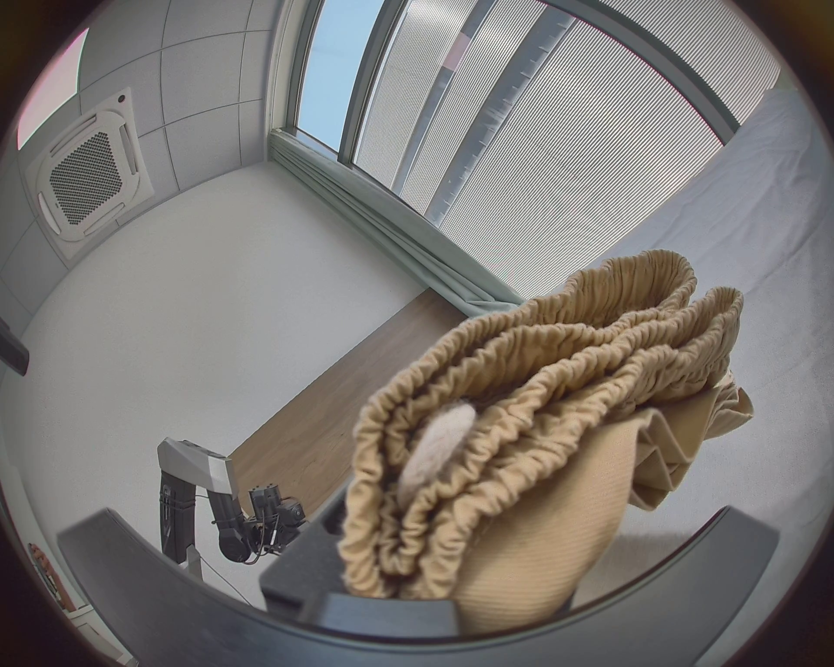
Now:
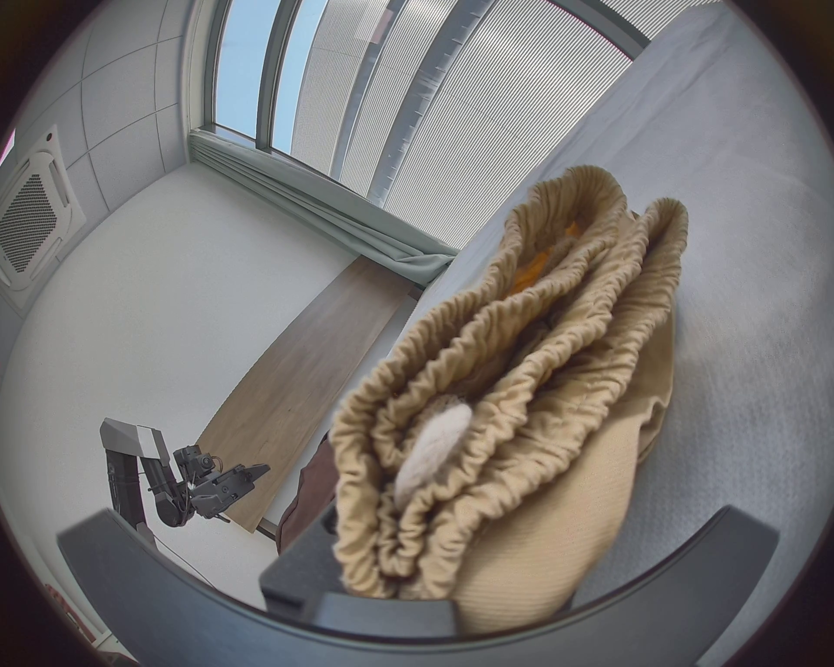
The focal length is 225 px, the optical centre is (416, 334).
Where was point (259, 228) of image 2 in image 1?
[332, 242]
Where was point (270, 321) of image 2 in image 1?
[334, 340]
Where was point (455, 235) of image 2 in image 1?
[528, 286]
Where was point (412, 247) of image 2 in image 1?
[484, 291]
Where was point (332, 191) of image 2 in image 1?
[411, 220]
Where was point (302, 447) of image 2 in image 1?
[349, 473]
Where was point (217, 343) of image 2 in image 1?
[277, 352]
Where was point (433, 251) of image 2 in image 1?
[505, 299]
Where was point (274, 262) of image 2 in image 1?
[344, 281]
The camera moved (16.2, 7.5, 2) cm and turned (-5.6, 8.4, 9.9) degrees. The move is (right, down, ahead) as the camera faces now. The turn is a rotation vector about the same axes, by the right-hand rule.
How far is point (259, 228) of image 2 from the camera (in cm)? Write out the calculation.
Same point in image 1: (332, 242)
Lens distortion: too large to triangulate
Depth by eye ~ 118.9 cm
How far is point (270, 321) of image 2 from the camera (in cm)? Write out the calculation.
Same point in image 1: (334, 340)
Lens distortion: too large to triangulate
Depth by eye ~ 99.1 cm
